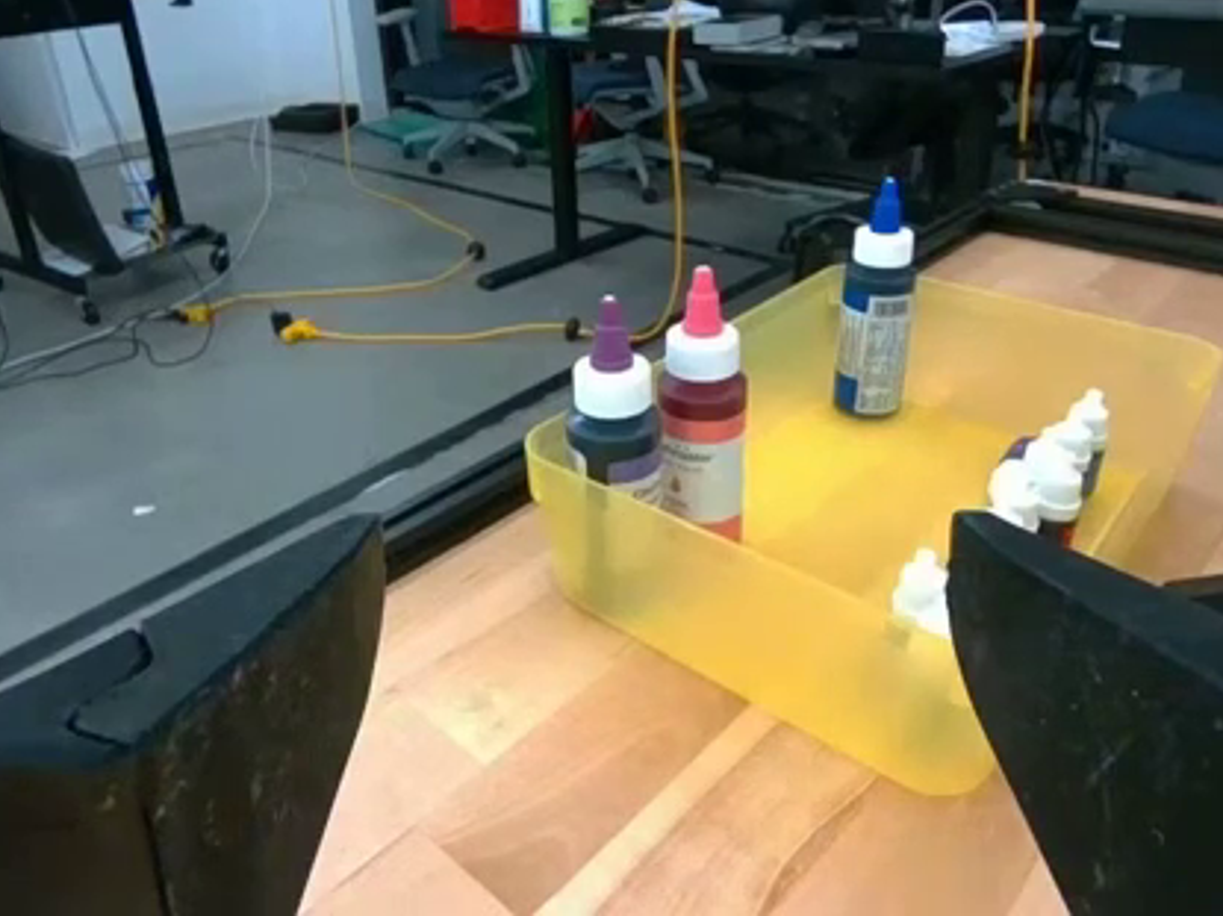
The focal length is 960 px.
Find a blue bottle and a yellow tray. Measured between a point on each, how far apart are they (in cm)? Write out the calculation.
Blue bottle: at (879, 278), depth ≈ 46.3 cm
Yellow tray: at (761, 608), depth ≈ 30.2 cm
Gap in the image plane ≈ 15.2 cm
Depth gap = 46.3 − 30.2 = 16.1 cm
Total distance = √(gap in the image plane² + depth gap²) = √(15.2² + 16.1²) = 22.1 cm
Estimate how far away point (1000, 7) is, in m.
2.494
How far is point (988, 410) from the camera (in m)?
0.484
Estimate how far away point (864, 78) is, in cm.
222.8
